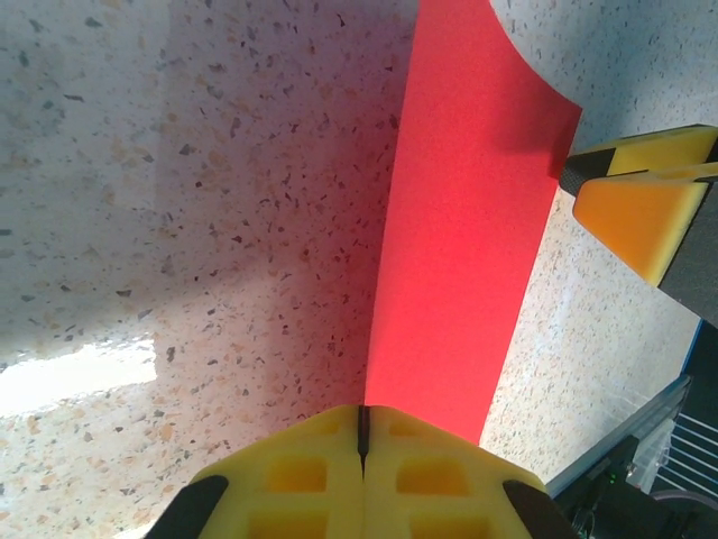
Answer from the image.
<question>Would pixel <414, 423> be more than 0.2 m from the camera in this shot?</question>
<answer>no</answer>
